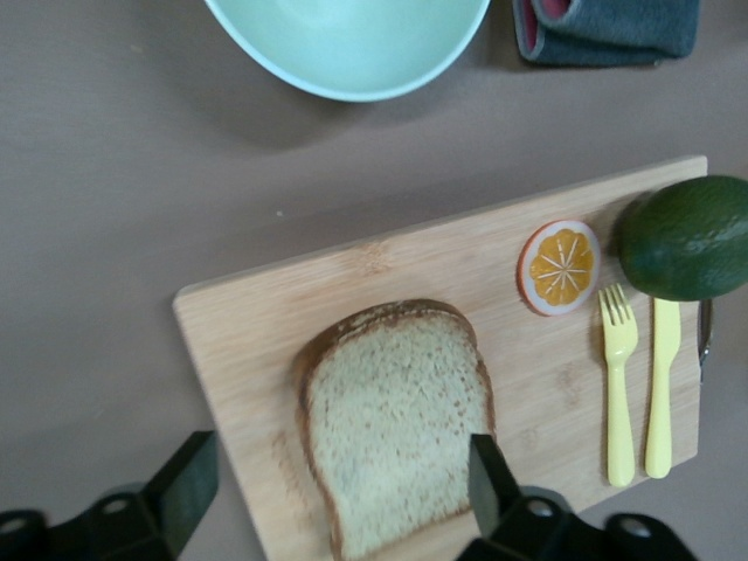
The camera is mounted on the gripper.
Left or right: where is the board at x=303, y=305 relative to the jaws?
left

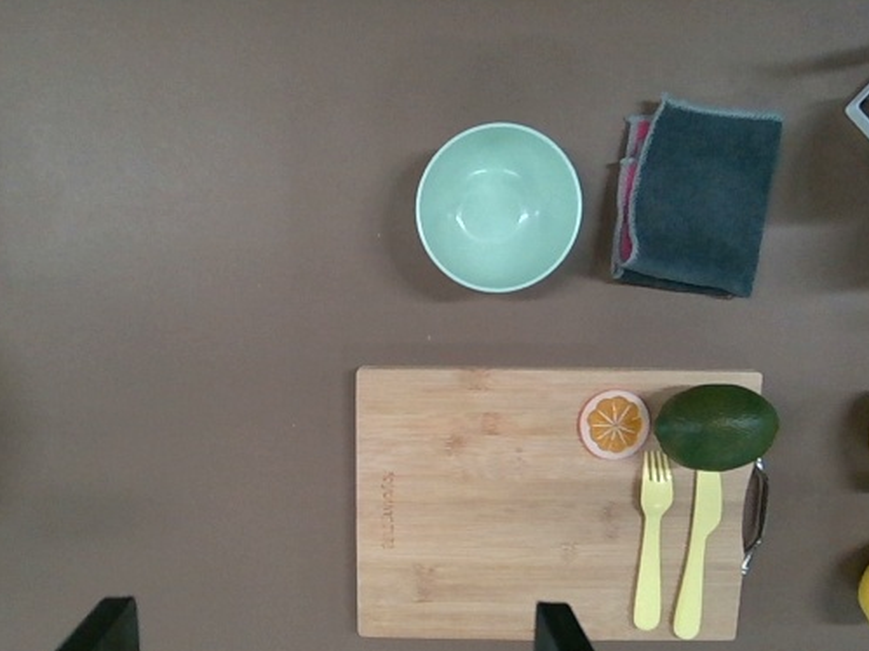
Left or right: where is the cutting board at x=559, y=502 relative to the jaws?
right

